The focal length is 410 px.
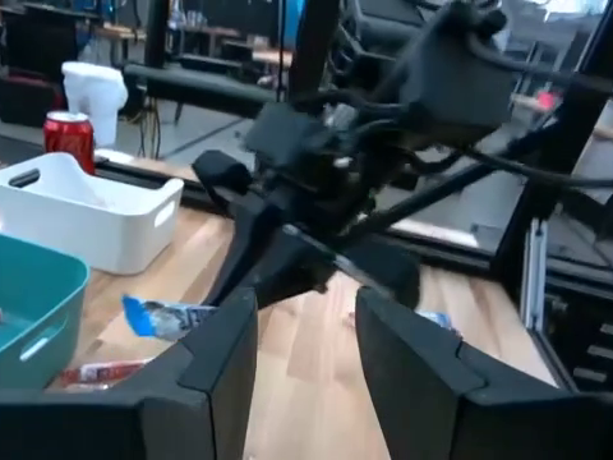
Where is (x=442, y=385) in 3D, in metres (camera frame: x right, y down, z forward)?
(0.021, 0.024, 0.065)

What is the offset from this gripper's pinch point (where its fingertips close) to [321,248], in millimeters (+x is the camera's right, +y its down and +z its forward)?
(8, -9, 141)

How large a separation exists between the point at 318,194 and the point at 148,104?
918 mm

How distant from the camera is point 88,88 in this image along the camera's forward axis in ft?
10.165

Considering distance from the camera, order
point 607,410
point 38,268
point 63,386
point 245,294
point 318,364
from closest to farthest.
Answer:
point 607,410 → point 245,294 → point 63,386 → point 38,268 → point 318,364

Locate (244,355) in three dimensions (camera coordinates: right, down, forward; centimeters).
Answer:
(-1.2, 2.5, 8.1)

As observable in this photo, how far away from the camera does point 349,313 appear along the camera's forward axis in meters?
0.484

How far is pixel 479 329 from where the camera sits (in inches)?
20.20

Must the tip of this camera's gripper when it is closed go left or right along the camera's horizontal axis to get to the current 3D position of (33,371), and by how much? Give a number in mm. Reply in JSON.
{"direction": "left", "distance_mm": 191}

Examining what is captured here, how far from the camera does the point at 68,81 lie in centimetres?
305.6

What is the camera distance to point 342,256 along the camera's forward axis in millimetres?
246

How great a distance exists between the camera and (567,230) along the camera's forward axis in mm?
3526

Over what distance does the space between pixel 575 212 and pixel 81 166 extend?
394.6 cm

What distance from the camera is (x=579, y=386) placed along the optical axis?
0.667 m

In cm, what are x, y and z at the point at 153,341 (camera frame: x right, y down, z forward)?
(-14.3, 10.4, 37.4)

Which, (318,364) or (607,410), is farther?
(318,364)

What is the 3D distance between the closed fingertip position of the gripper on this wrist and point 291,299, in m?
0.379

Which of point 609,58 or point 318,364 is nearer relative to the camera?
point 318,364

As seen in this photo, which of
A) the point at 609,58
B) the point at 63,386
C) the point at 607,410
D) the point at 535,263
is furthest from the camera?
the point at 535,263

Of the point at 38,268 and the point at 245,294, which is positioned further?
the point at 38,268

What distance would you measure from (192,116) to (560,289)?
3783 millimetres

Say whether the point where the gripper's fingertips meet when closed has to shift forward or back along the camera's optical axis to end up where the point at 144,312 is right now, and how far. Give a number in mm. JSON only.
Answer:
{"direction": "forward", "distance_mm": 111}

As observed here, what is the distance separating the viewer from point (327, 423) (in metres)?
0.336

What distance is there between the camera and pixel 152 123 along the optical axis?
1.123m

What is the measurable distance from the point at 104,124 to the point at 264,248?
11.542ft

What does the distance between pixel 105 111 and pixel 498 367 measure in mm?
3687

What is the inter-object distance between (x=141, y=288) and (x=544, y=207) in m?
0.530
